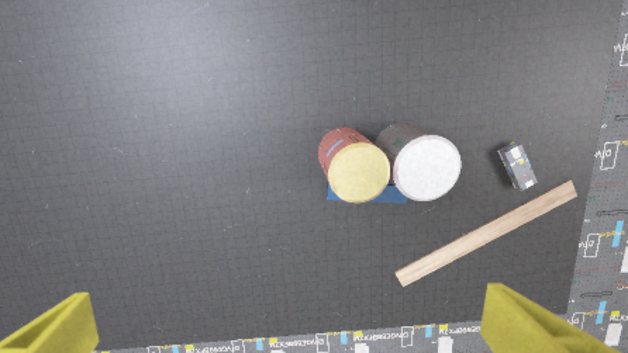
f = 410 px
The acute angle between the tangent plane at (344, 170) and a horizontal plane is 0°.
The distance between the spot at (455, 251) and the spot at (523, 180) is 5.1 inches.
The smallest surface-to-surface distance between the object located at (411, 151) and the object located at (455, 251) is 4.9 inches.
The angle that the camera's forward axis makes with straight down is 16°.
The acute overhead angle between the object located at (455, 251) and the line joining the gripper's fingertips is 30°.
